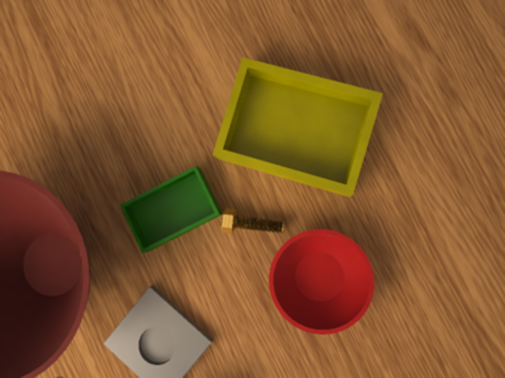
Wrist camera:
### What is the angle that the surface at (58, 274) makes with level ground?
0 degrees

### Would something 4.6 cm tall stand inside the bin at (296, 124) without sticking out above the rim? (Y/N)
N

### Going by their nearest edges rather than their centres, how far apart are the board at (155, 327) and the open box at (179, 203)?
3.0 cm

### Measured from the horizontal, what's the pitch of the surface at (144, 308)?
0 degrees

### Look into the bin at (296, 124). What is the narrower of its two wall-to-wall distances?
7.2 cm

